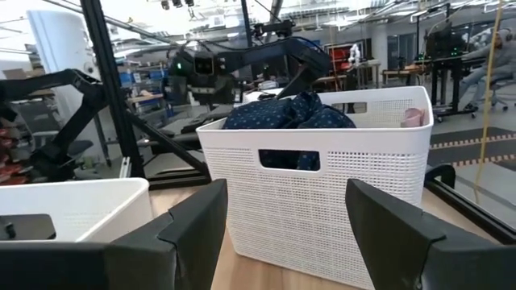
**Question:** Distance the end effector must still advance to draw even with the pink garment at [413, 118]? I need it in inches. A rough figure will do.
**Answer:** 11 inches

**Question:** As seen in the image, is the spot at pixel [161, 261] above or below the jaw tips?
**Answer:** below

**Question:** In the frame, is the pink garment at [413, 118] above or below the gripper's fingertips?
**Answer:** above

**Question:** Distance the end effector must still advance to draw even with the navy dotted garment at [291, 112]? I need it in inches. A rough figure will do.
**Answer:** 13 inches

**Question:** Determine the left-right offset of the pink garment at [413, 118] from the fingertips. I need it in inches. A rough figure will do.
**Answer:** right 9 inches

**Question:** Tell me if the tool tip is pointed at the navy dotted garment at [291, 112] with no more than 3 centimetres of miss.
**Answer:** no

